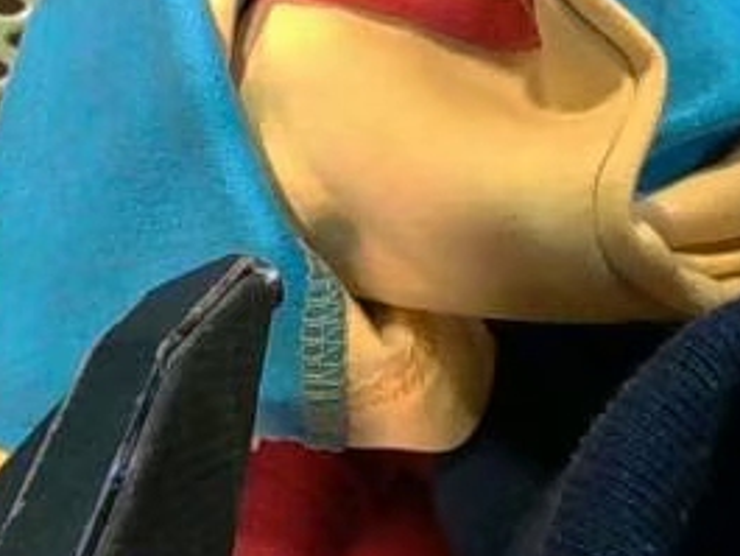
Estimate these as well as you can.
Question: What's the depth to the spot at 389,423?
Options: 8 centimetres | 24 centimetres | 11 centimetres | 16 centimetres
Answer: 16 centimetres

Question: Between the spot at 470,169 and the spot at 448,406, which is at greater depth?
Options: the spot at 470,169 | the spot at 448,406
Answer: the spot at 448,406

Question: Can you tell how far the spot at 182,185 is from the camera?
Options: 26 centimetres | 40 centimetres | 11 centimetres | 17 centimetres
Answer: 17 centimetres

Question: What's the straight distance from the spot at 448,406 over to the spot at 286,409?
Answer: 2 centimetres

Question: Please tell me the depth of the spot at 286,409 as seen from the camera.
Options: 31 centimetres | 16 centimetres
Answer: 16 centimetres

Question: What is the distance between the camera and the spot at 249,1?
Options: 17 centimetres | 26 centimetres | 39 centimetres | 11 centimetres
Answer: 17 centimetres

